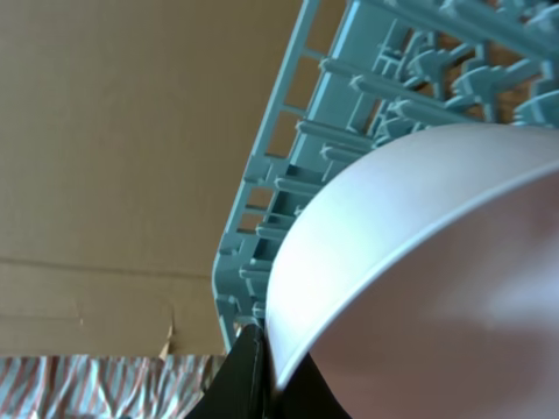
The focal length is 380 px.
camera-to-point at (407,42) distance (cm) = 33.4
measured distance the point at (167,264) to the point at (554,16) (cm) = 46.8
the point at (167,264) depth value (cm) = 50.6
the point at (381,38) camera range (cm) = 33.6
lens-to-point at (554,16) distance (cm) = 13.9
